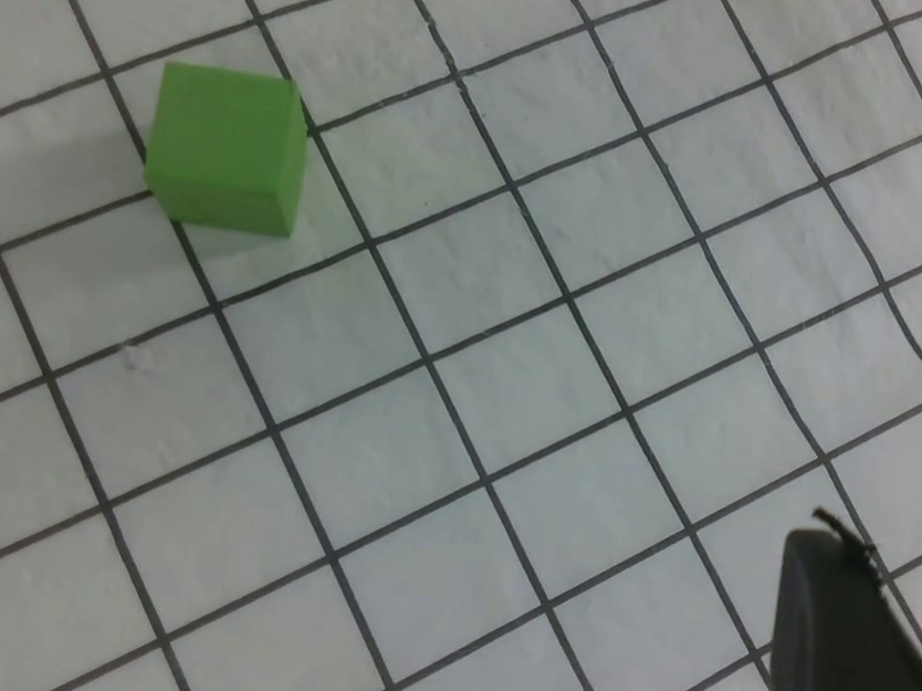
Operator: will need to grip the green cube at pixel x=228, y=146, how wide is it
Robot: around 4.3 cm
